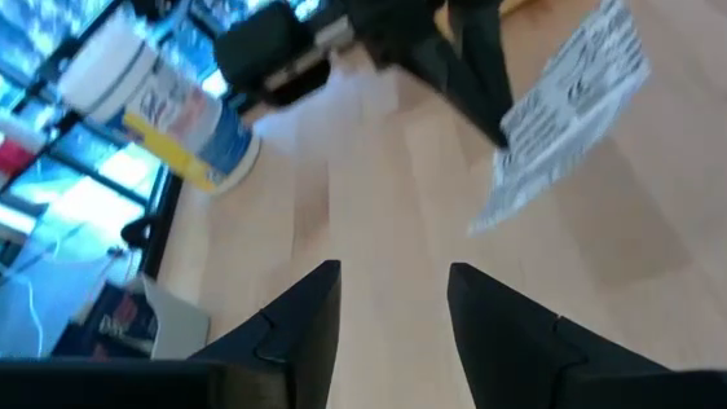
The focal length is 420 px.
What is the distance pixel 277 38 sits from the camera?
0.173 m

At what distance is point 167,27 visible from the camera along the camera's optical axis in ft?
6.069

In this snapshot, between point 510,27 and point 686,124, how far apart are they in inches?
7.49

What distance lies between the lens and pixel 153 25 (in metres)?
1.907

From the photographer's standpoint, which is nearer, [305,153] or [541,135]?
[541,135]

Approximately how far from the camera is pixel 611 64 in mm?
124

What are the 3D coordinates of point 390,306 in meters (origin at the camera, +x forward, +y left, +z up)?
(0.313, -0.020, -0.076)

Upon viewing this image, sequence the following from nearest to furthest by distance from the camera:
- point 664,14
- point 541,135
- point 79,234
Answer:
point 541,135, point 664,14, point 79,234

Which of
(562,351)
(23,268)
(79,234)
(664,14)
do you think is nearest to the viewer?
(562,351)

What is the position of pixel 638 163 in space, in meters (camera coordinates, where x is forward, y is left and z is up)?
(0.260, -0.170, 0.025)

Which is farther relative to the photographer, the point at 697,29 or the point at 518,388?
the point at 697,29

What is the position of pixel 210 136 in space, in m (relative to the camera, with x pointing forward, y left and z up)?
(0.501, 0.185, 0.082)

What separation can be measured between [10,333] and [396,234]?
4.091 metres

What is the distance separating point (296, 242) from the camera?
41.4cm

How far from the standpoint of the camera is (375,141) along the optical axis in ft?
1.389

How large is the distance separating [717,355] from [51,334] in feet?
11.421

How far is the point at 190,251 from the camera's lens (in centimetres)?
52.9

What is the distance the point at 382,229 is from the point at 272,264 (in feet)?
0.427

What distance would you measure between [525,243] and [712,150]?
0.114m

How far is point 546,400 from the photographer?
0.203 feet

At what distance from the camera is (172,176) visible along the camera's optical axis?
2.138 ft

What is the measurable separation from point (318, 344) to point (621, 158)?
0.264m

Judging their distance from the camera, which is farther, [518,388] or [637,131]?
[637,131]
